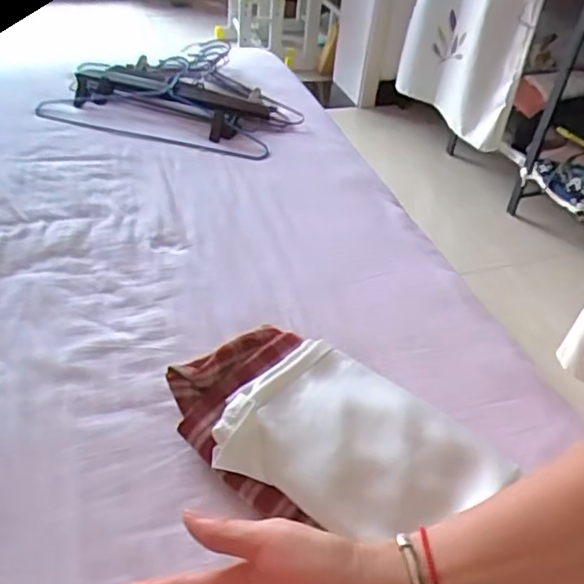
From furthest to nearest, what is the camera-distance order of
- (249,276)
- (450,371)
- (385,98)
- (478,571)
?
1. (385,98)
2. (249,276)
3. (450,371)
4. (478,571)

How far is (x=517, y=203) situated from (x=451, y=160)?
278mm

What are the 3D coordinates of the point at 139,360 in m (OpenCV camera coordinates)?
(-0.152, 0.069, 0.595)

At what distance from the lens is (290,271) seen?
0.72m

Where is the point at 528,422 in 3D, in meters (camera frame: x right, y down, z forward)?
(0.231, 0.128, 0.586)

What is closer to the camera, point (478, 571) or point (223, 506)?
point (478, 571)

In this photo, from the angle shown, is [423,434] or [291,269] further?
[291,269]

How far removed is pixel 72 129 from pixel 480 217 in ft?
3.78

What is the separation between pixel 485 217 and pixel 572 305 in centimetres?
39.9

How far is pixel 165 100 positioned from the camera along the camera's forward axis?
3.212 ft

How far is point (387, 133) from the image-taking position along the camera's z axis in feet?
6.55

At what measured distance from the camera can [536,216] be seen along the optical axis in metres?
1.66

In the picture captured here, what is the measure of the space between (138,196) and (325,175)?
27.2cm

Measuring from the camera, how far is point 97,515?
18.89 inches

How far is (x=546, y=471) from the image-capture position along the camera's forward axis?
291mm

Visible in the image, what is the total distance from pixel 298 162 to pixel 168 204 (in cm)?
22.4

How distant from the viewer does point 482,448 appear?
0.51 meters

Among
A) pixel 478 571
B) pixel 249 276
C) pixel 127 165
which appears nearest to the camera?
pixel 478 571

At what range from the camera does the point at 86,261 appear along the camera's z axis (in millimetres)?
710

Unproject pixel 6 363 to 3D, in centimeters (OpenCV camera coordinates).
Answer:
(-27.6, 6.9, 57.9)

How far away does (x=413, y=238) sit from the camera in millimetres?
797

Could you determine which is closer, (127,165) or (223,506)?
(223,506)

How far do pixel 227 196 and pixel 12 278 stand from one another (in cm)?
29.2
